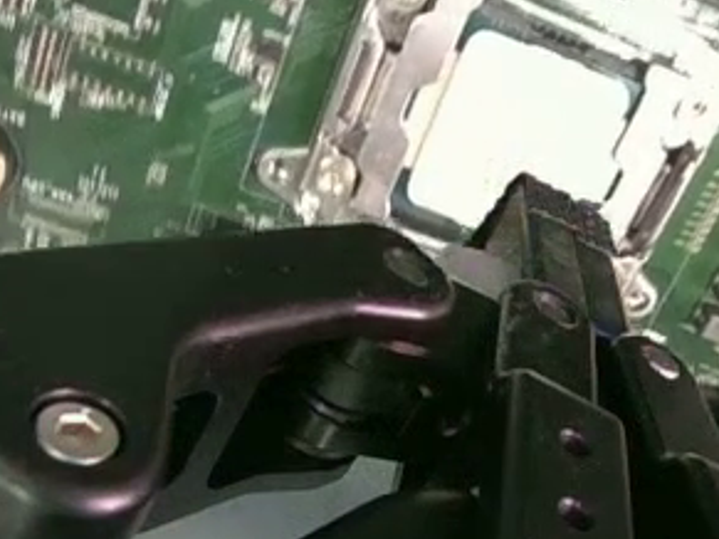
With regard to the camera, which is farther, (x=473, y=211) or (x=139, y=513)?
(x=473, y=211)

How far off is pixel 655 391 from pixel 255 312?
0.175ft

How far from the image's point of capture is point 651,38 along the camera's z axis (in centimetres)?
21.3

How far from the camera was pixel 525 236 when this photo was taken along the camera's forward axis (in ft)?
0.484

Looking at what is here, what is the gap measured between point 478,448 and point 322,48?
14.1cm

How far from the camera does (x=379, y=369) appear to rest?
0.362ft

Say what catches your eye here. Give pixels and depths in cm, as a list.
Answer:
- silver cpu [522, 112]: 21.6 cm

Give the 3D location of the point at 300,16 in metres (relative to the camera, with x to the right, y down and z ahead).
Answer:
(-0.012, -0.055, 0.218)

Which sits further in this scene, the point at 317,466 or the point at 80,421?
the point at 317,466

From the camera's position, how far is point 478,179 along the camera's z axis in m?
0.224

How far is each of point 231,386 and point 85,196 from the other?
0.506 ft

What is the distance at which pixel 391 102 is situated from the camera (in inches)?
8.58

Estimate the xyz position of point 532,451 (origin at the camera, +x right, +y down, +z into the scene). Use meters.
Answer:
(0.016, 0.017, 0.089)

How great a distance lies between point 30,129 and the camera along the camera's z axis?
0.233m

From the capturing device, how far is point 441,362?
0.114 metres

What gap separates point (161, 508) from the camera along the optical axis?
9.8 cm

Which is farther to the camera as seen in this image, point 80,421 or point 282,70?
point 282,70

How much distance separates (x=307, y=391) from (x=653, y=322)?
159 millimetres
